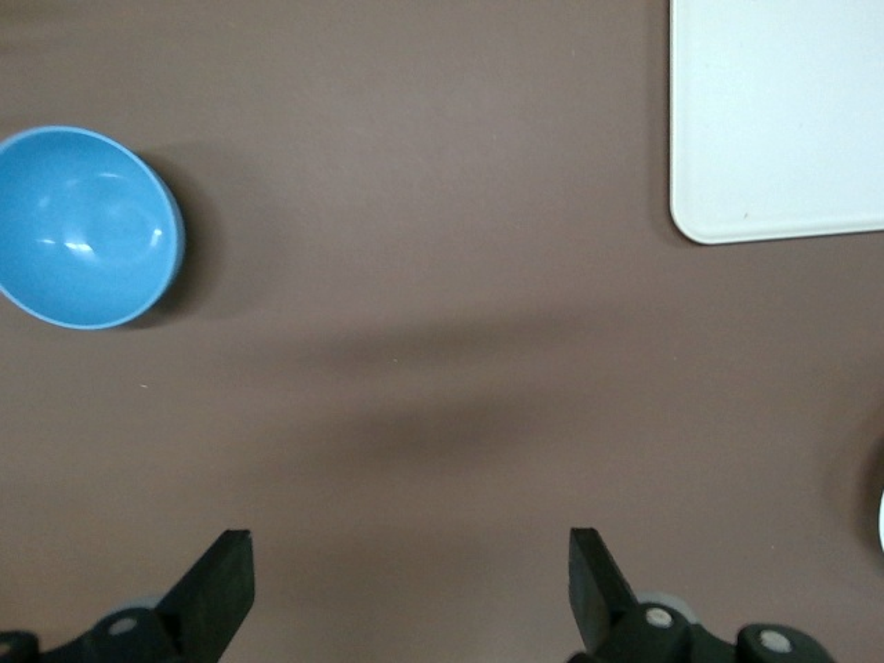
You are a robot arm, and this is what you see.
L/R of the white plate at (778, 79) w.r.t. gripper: right
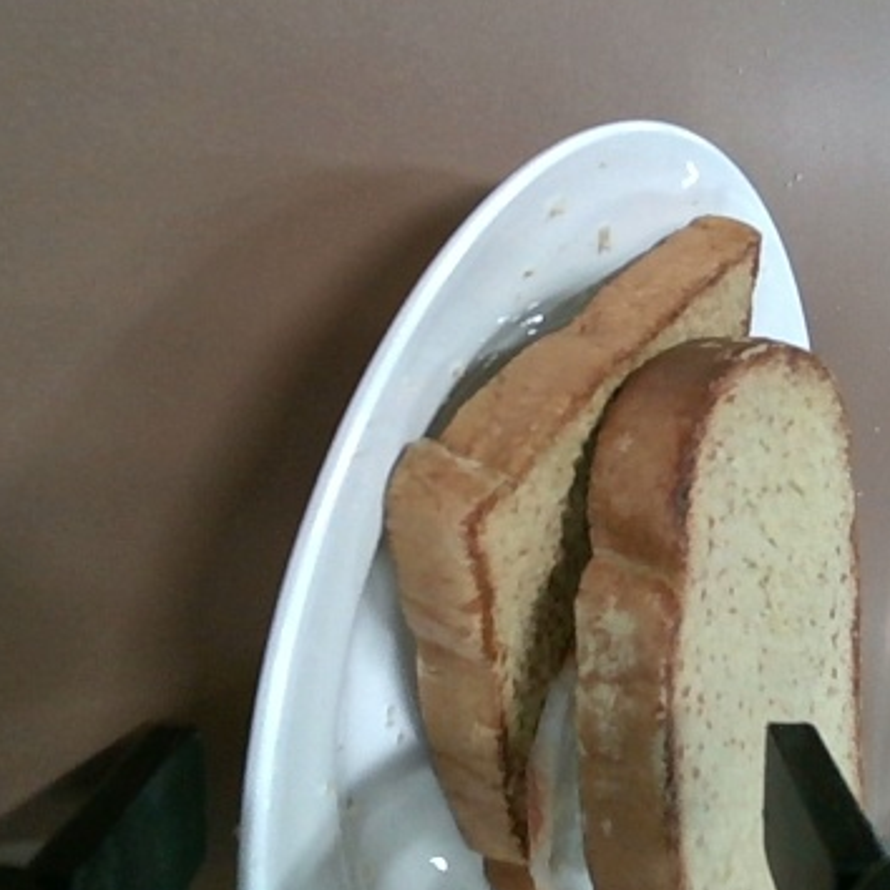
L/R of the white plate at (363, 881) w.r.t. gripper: left
